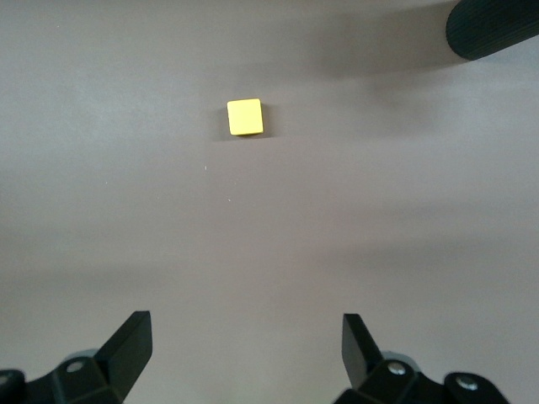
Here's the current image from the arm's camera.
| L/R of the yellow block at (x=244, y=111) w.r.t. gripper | Left. |
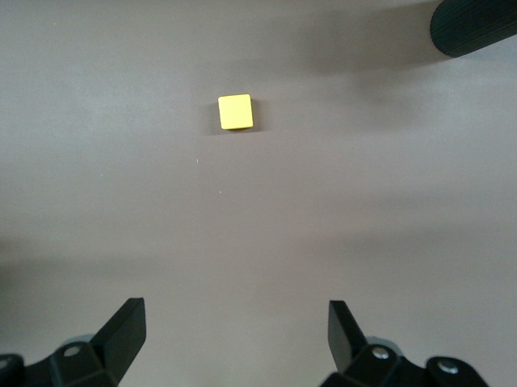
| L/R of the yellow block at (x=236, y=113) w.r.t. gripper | Left. |
